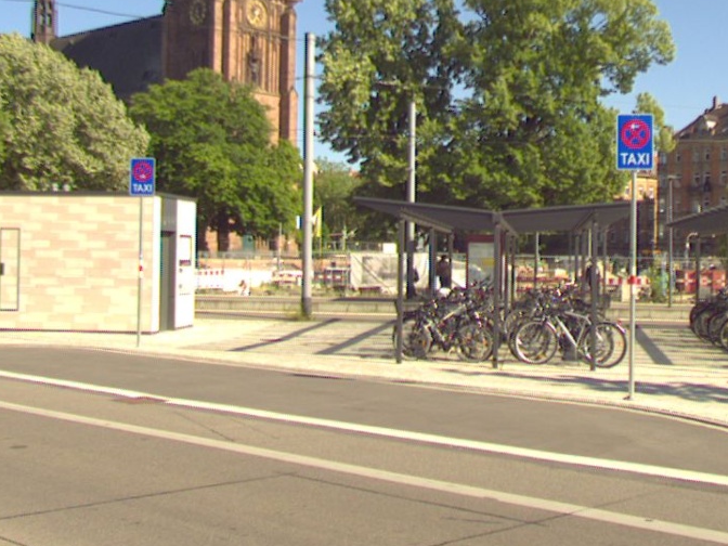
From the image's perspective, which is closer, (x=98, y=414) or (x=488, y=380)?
(x=98, y=414)

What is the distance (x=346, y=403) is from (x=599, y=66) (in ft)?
171

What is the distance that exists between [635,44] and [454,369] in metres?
51.0

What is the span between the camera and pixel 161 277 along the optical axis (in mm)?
23689

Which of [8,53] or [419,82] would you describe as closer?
[419,82]

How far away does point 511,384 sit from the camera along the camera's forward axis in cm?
1426

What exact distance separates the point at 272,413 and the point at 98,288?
12.0 metres

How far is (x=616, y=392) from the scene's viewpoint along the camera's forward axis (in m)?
13.5

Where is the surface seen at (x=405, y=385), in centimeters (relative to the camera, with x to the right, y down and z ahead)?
(55, 139, 1386)

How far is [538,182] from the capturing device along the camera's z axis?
56.6 metres

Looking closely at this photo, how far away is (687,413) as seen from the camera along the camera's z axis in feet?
36.4

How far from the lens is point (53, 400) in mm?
12587

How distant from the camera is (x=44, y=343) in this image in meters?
20.4

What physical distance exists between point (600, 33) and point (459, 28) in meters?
8.53

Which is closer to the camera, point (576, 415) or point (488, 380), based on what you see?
point (576, 415)

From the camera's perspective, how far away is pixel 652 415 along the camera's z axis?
1109 centimetres

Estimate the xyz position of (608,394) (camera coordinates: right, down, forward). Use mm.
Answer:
(2981, 1435, 13054)

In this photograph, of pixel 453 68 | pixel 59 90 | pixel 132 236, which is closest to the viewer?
pixel 132 236

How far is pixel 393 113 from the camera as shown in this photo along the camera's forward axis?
61056mm

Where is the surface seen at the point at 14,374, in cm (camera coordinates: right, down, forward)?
(-487, 137, 1551)

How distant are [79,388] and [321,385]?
9.86 ft

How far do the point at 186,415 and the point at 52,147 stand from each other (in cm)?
6709

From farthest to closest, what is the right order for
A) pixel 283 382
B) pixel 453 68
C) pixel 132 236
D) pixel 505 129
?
1. pixel 453 68
2. pixel 505 129
3. pixel 132 236
4. pixel 283 382
